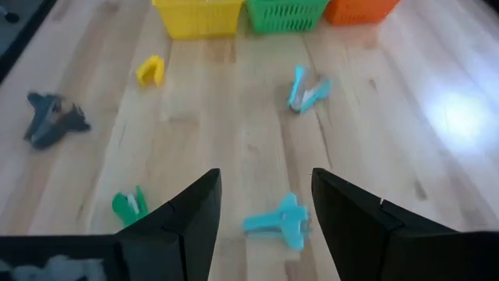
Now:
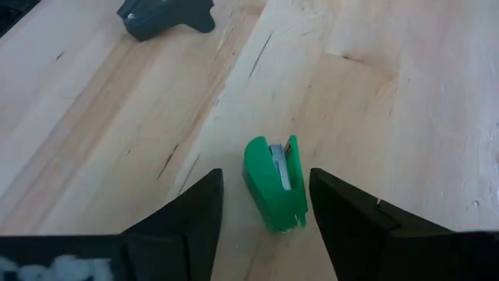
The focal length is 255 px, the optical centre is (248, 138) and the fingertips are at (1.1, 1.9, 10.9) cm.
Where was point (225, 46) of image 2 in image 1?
[100, 135]
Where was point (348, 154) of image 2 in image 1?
[179, 175]
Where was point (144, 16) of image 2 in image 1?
[42, 134]
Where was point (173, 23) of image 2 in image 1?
[63, 133]
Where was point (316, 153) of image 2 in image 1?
[162, 182]
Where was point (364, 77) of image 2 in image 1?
[182, 128]
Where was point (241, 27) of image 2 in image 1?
[107, 122]
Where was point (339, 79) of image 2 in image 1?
[168, 133]
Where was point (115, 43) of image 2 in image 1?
[26, 156]
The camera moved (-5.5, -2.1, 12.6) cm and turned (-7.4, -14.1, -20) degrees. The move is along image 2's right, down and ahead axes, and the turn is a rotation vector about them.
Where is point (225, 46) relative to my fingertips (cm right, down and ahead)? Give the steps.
Same point in image 1: (100, 135)
Lens distortion: small
Corrected for the turn = (100, 135) rotated by (7.4, 14.1, 20) degrees = (186, 68)
Parallax in x = 186 − 225 = -39 px
Pixels from centre = 186 − 248 = -62 px
Depth = (focal length × move right − pixels from centre × move ahead) ÷ parallax = (255 × (-5.5) − (-62) × 12.6) ÷ (-39) = (-1402.5 − (-781.2)) ÷ (-39) = -621.3 ÷ (-39) = 15.9 cm
Right of the camera = (x − centre x) × depth ÷ focal length = (225 − 248) × 15.9 ÷ 255 = -1.4 cm
Down from the camera = (y − centre y) × depth ÷ focal length = (46 − 138) × 15.9 ÷ 255 = -5.7 cm
Offset = (right, down, depth) − fingertips = (-1.4, -5.7, 15.9) − (1.1, 1.9, 10.9) = (-2.5, -7.6, 5.0) cm
Would closing now pinch that exact spot? no
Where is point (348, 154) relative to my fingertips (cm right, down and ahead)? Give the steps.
Same point in image 1: (179, 175)
Lens distortion: small
Corrected for the turn = (179, 175) rotated by (7.4, 14.1, 20) degrees = (240, 127)
Parallax in x = 240 − 348 = -108 px
Pixels from centre = 240 − 248 = -8 px
Depth = (focal length × move right − pixels from centre × move ahead) ÷ parallax = (255 × (-5.5) − (-8) × 12.6) ÷ (-108) = (-1402.5 − (-100.8)) ÷ (-108) = -1301.7 ÷ (-108) = 12.1 cm
Right of the camera = (x − centre x) × depth ÷ focal length = (348 − 248) × 12.1 ÷ 255 = 4.7 cm
Down from the camera = (y − centre y) × depth ÷ focal length = (154 − 138) × 12.1 ÷ 255 = 0.8 cm
Offset = (right, down, depth) − fingertips = (4.7, 0.8, 12.1) − (1.1, 1.9, 10.9) = (3.6, -1.1, 1.2) cm
Would closing now pinch that exact spot? maybe
